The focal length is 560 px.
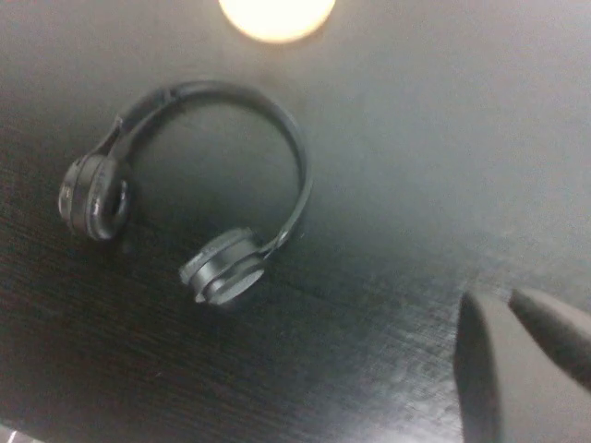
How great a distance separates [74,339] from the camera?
1.417 ft

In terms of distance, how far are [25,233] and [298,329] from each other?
0.232m

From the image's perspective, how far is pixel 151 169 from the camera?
1.528 feet

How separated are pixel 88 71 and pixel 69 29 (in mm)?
45

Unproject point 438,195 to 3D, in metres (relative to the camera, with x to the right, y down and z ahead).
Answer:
(0.127, -0.028, 0.475)

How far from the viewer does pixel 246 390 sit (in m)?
0.425

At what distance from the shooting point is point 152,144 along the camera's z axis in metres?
0.471

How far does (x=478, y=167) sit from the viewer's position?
48.0 cm

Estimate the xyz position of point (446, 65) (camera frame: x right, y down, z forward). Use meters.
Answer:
(0.142, -0.146, 0.504)

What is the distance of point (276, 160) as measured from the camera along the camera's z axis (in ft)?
1.541

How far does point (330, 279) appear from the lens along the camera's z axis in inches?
17.59

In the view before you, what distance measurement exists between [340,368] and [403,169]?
0.177 m

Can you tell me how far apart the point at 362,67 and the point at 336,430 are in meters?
0.307

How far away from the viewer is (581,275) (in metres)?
0.460
